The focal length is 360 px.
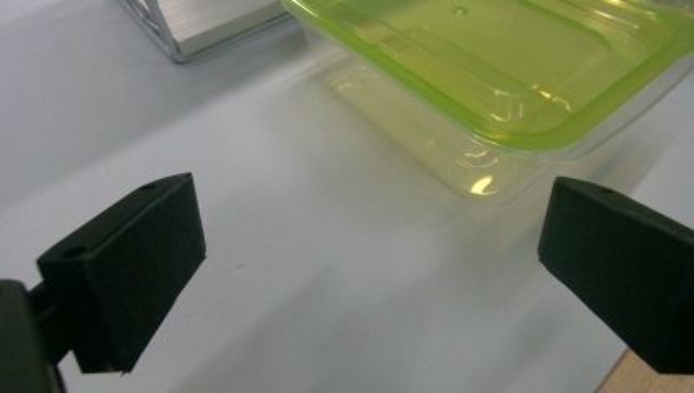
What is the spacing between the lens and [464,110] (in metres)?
0.123

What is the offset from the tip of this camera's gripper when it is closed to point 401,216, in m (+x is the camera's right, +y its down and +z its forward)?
(0.013, 0.007, 0.039)

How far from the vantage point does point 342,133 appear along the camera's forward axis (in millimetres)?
180

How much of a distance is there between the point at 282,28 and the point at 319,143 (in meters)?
0.112

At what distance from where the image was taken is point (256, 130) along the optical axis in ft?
0.601

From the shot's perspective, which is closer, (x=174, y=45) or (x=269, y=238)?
(x=269, y=238)

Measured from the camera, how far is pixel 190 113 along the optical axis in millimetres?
191

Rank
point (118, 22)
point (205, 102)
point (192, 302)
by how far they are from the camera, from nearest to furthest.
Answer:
point (192, 302) → point (205, 102) → point (118, 22)

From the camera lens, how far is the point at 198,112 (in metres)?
0.193

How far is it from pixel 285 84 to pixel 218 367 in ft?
0.493

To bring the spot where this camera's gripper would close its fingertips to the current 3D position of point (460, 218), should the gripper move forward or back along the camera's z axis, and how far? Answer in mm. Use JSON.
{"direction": "forward", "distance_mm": 38}

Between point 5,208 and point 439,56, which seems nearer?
point 5,208

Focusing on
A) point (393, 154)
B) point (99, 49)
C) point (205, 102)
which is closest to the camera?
point (393, 154)

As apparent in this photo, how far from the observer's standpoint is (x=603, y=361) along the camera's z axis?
0.116 meters

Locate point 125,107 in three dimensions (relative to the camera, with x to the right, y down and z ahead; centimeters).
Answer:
(-12.4, -5.0, 19.7)

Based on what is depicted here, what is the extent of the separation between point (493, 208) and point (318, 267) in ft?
0.258

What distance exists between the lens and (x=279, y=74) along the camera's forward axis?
0.691ft

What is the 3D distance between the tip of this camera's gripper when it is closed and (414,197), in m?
0.049

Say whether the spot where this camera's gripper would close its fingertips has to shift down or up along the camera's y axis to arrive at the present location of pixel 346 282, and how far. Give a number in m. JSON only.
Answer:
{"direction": "down", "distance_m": 0.030}

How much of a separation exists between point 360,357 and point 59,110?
0.685ft

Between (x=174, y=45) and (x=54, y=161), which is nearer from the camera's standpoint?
(x=54, y=161)

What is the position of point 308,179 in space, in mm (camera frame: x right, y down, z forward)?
(-18, -8, 164)

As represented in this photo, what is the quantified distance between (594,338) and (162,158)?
0.639 feet

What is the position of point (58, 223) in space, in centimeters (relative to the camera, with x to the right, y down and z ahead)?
(-12.5, 1.2, 15.3)

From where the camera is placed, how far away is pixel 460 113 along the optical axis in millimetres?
123

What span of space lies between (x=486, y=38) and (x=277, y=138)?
0.147m

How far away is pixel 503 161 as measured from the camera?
16.8cm
